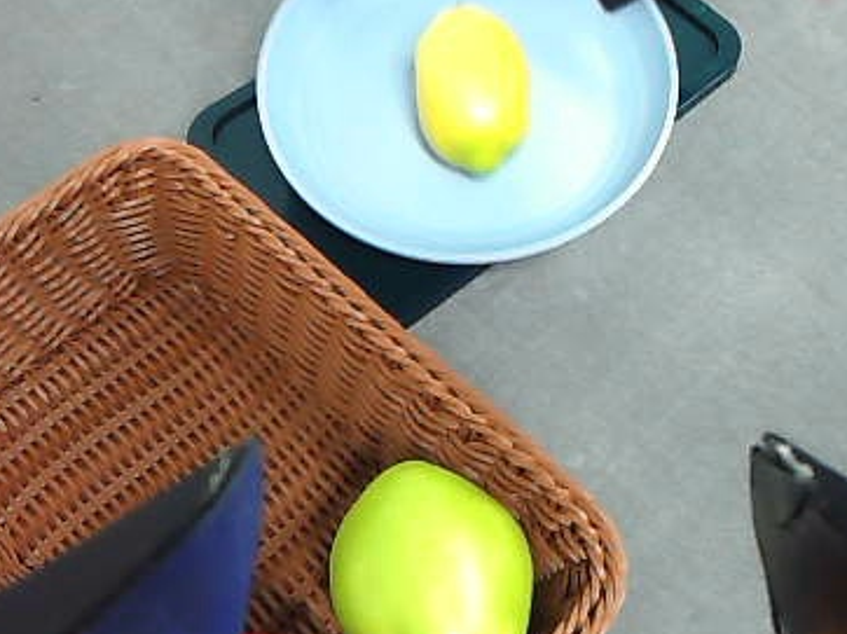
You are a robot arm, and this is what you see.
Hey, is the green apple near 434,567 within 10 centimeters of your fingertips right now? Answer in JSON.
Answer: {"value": false}
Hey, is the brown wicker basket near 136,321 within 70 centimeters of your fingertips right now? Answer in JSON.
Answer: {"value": true}
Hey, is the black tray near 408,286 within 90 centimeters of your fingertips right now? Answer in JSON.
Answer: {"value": true}
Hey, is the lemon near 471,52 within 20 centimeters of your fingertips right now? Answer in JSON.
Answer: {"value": false}
